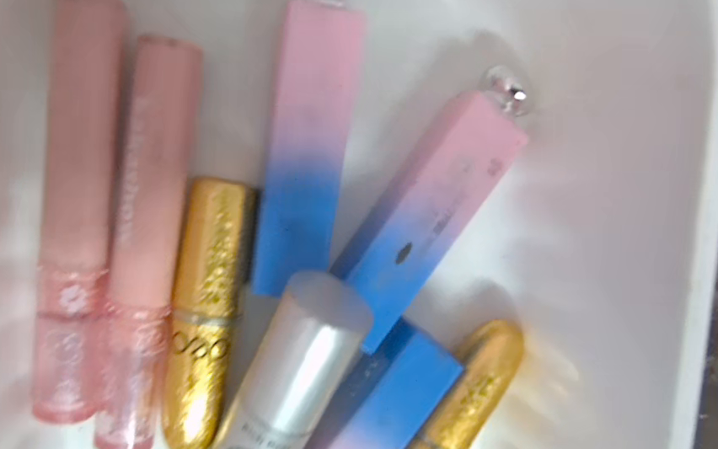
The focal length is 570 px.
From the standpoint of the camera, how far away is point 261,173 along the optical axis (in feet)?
0.524

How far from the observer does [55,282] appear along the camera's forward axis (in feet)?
0.450

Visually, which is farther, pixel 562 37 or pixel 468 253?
pixel 468 253

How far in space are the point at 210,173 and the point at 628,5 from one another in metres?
0.105

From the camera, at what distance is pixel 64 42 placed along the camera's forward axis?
5.22 inches

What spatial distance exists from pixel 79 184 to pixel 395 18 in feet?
0.305

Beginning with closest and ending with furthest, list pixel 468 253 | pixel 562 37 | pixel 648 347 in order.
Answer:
pixel 648 347, pixel 562 37, pixel 468 253

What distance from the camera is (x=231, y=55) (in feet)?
0.502

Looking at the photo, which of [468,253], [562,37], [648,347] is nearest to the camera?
[648,347]

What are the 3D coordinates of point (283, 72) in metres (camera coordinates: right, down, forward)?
(-0.019, -0.034, 0.139)

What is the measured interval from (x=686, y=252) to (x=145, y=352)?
12.8 centimetres

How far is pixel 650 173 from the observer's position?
0.130m

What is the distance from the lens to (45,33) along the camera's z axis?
0.139 m

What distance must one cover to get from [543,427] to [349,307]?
2.88 inches

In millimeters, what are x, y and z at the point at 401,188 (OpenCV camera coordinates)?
(10, -8, 156)

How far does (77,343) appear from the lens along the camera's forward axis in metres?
0.140

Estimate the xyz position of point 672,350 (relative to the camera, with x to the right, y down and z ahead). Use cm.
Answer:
(6.5, 2.6, 12.5)

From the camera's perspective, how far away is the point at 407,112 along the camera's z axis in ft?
0.547

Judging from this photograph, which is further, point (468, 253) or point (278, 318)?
point (468, 253)

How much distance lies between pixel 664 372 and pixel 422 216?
0.210ft

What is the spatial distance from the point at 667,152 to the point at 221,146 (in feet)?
0.350

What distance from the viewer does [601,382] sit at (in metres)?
0.146
